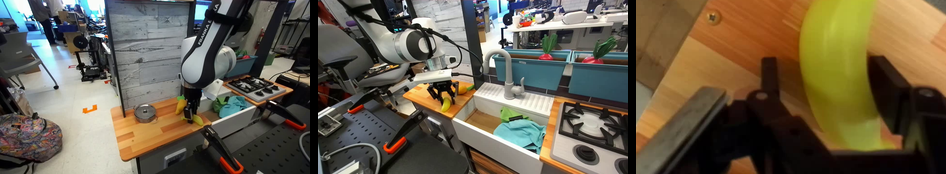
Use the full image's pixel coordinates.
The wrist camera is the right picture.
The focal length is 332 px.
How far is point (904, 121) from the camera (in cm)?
13.3
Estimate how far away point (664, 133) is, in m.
0.102
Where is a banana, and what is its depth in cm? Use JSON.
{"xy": [837, 54], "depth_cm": 15.7}
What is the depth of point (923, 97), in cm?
12.4
